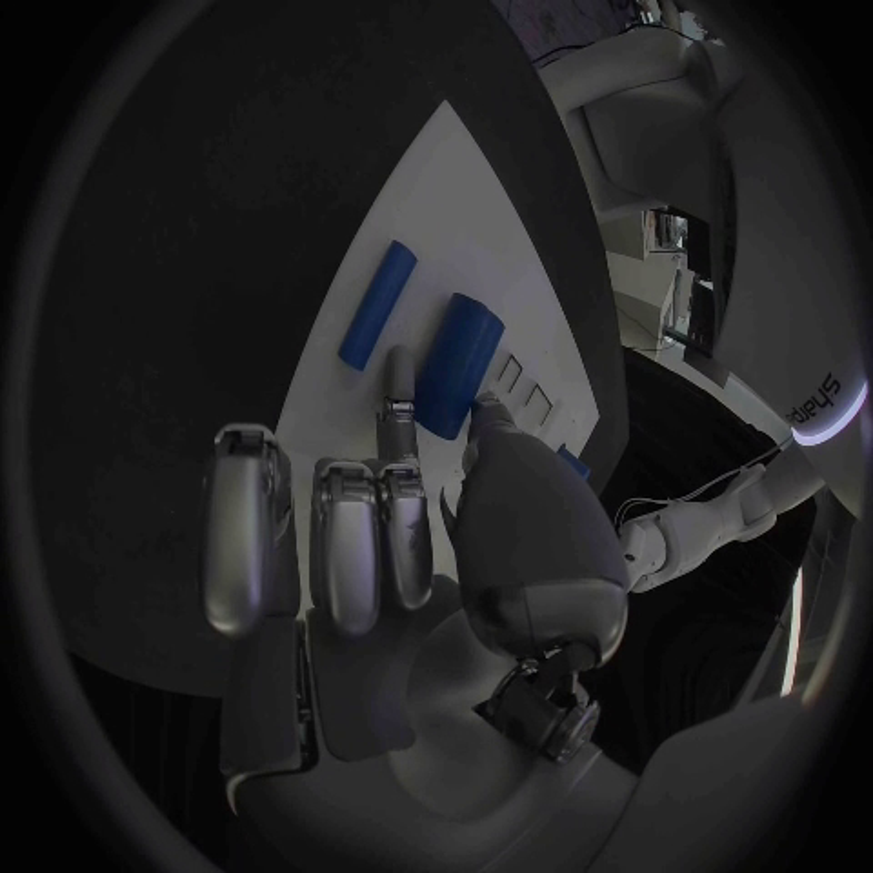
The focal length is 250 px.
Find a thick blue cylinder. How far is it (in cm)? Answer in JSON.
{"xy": [457, 364], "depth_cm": 12.2}
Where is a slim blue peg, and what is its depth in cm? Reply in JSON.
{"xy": [379, 301], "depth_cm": 10.0}
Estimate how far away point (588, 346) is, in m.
0.24
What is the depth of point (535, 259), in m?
0.15
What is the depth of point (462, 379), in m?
0.12
